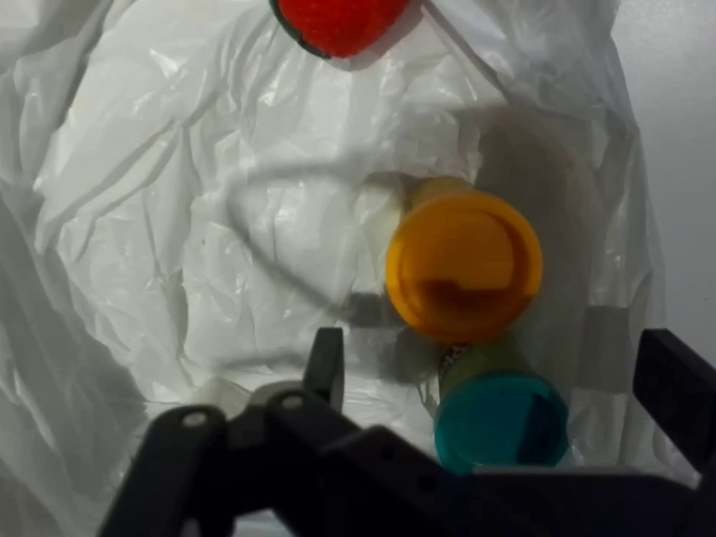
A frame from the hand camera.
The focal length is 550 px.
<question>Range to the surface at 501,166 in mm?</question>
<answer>215</answer>
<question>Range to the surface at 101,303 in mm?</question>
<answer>239</answer>
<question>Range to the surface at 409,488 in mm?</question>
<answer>83</answer>
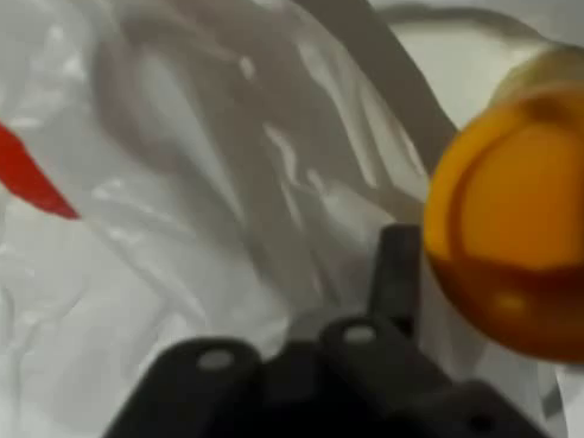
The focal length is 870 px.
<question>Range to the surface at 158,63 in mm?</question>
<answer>138</answer>
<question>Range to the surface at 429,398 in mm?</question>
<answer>100</answer>
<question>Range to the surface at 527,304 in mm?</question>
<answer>146</answer>
